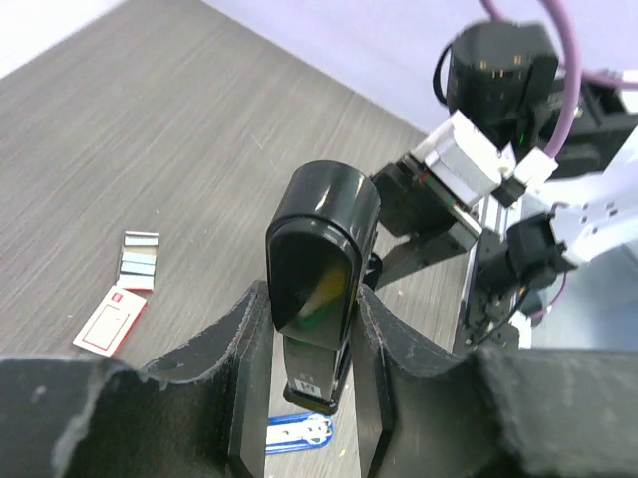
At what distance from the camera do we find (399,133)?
72.6cm

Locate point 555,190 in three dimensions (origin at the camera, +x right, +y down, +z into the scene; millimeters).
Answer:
(474, -101, 780)

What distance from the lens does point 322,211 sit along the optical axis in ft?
0.320

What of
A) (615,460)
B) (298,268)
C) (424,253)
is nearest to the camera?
(615,460)

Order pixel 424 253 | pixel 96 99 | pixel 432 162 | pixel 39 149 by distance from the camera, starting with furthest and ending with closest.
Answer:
1. pixel 96 99
2. pixel 39 149
3. pixel 424 253
4. pixel 432 162

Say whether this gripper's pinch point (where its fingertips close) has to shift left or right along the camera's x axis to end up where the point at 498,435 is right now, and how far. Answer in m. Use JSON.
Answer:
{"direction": "right", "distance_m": 0.018}

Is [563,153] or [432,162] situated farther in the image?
[563,153]

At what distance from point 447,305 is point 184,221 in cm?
38.6

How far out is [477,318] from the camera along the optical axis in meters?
0.573

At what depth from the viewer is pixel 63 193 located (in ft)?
1.508

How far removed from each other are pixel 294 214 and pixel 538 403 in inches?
2.90

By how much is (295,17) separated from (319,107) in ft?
0.613

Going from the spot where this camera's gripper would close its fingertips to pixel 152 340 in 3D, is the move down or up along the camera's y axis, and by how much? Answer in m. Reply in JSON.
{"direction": "down", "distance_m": 0.088}

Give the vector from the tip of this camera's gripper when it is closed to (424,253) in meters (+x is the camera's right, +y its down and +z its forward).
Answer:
(0.084, -0.009, 0.152)

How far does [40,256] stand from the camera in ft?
1.375

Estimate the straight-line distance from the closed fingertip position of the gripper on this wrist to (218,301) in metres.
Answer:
0.339

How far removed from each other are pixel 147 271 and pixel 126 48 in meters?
0.381

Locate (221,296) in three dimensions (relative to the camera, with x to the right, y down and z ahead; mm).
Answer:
(-117, 66, 468)

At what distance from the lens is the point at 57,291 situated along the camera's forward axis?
0.409 meters

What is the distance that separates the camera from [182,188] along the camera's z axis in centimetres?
51.8

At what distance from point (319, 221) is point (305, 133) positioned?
1.873 ft

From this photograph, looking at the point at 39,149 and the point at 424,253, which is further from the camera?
the point at 39,149

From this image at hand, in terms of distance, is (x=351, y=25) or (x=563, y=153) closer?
(x=563, y=153)

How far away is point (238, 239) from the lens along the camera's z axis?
20.10 inches

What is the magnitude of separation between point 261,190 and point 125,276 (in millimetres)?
215

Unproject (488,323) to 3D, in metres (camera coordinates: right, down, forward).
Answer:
(0.250, 0.121, 0.576)

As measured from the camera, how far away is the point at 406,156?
28.1 cm
